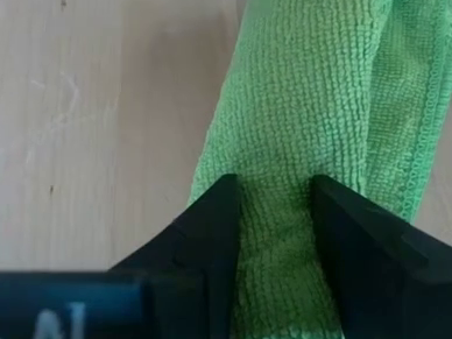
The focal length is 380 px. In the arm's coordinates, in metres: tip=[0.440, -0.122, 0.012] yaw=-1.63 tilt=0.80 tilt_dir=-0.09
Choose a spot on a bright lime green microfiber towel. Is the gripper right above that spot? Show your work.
Bright lime green microfiber towel: at (326, 99)
Spot straight below the gripper: (268, 196)
Gap right in the image ≈ 0.016 m
Gap up in the image ≈ 0.024 m
Image right, in the arm's axes = (cos(yaw), sin(yaw)) = (cos(-1.63), sin(-1.63)) = (-0.059, -0.998)
Image up, in the arm's axes = (-sin(yaw), cos(yaw)) = (0.998, -0.059)
Move = gap right · image right + gap up · image up = 0.016 · (-0.059, -0.998) + 0.024 · (0.998, -0.059) = (0.023, -0.017) m
New position = tip + move = (0.440, -0.122) + (0.023, -0.017) = (0.463, -0.139) m
Distance to move = √(0.023² + (-0.017)²) = 0.029 m
Lined up (within 0.02 m)? 0.029 ≥ 0.02, so no
